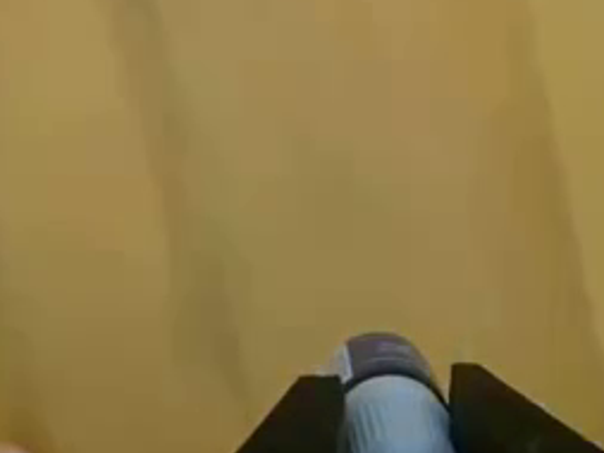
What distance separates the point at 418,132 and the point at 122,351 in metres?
0.085

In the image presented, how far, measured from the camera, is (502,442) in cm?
7.8

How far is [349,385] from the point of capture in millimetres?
98

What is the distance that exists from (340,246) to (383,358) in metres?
0.071

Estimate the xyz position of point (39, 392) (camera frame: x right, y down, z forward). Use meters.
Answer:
(-0.060, 0.038, 0.176)

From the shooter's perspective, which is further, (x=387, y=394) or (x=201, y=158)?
(x=201, y=158)

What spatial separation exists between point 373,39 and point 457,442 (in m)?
0.113

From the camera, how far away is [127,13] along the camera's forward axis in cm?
18.0

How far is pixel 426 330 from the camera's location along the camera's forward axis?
0.176m

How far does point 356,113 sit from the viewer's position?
0.586 ft

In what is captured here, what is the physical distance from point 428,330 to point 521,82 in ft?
0.202

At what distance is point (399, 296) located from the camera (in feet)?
0.579

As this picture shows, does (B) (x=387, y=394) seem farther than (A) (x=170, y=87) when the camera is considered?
No

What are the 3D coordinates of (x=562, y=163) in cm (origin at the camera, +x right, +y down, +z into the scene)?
(6.1, -1.5, 17.8)

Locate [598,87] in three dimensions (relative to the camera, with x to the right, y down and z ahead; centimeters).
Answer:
(6.9, -3.3, 17.9)

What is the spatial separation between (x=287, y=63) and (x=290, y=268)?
0.047 metres

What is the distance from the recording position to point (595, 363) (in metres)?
0.176

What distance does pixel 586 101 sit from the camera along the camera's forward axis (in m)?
0.179

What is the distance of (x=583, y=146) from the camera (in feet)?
0.586

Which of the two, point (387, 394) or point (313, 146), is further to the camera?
point (313, 146)

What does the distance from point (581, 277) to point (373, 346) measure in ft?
0.274
